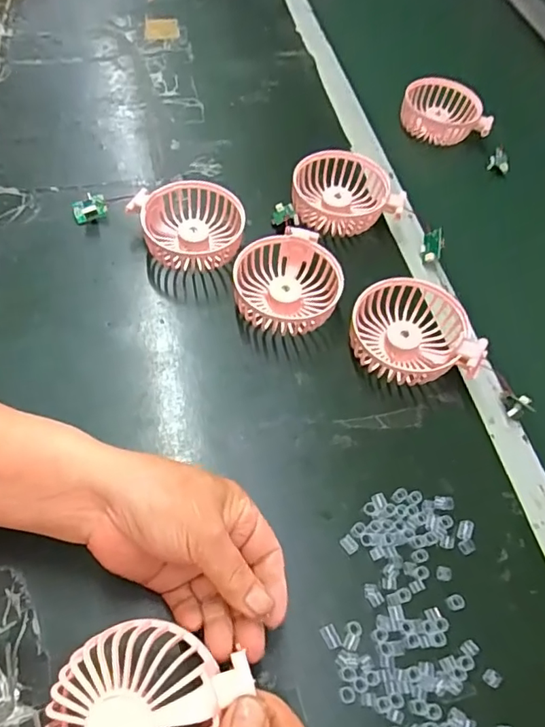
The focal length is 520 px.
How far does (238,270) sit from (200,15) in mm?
452

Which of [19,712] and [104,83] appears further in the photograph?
[104,83]

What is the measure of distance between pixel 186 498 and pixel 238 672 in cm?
8.9

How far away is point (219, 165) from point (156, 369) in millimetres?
254

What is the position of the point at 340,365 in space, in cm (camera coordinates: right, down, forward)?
(5.5, 0.3, 43.5)

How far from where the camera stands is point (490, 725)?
0.297m

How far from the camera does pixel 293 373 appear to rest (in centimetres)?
42.5

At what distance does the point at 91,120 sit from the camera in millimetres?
568

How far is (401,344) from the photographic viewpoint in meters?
0.429

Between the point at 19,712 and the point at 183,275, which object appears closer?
the point at 19,712

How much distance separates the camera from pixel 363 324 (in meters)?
0.446

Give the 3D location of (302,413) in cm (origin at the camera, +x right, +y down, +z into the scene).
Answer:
(2.2, 3.9, 40.1)

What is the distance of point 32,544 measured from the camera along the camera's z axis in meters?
0.326

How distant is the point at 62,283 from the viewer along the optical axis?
0.449m

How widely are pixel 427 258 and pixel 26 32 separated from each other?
54.1 centimetres

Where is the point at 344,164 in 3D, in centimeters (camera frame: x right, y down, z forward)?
(6.7, -18.7, 53.0)

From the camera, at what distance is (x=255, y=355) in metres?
0.430

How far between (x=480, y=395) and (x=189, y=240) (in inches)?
10.96

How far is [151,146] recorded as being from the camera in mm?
550

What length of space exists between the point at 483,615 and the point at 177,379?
10.59 inches

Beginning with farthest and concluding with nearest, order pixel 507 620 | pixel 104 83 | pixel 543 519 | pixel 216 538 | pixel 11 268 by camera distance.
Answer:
pixel 104 83, pixel 11 268, pixel 543 519, pixel 507 620, pixel 216 538

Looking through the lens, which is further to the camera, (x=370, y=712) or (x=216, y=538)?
(x=370, y=712)

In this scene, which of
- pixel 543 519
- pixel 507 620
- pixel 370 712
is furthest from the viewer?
pixel 543 519
